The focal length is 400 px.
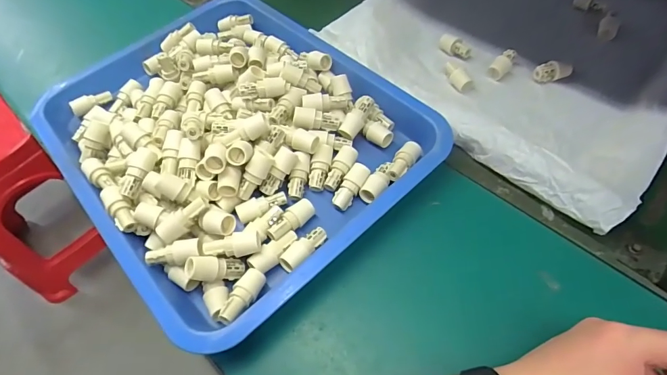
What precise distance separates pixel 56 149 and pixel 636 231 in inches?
24.73

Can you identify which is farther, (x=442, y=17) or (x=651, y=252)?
(x=442, y=17)

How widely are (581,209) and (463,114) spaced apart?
0.504ft

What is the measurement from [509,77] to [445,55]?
90 mm

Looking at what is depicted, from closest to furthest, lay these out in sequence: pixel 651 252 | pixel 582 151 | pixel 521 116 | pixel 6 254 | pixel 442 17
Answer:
pixel 651 252 < pixel 582 151 < pixel 521 116 < pixel 442 17 < pixel 6 254

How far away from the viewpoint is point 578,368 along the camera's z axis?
0.815ft

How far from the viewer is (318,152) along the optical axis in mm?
432

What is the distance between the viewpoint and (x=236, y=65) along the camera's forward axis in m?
0.497

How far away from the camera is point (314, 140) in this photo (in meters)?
0.425

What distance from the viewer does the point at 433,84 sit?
0.503 meters

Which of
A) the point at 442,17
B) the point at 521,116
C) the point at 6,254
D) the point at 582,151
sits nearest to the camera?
the point at 582,151

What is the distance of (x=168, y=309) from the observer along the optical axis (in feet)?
1.117

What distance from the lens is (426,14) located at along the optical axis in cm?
60.0

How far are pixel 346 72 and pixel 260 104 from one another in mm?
118

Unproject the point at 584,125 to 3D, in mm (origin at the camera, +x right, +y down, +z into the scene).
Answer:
(286, -70, 453)

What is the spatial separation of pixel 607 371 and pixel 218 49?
0.519 metres

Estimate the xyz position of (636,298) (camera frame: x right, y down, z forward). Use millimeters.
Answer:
(268, 98, 352)

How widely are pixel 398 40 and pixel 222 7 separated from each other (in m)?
0.266

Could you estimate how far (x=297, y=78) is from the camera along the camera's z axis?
48.3cm

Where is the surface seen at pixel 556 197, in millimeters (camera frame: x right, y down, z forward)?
(215, 9, 385)

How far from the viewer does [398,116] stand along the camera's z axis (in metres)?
0.465

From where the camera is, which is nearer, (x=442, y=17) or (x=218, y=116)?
(x=218, y=116)

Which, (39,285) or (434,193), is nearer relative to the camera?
(434,193)
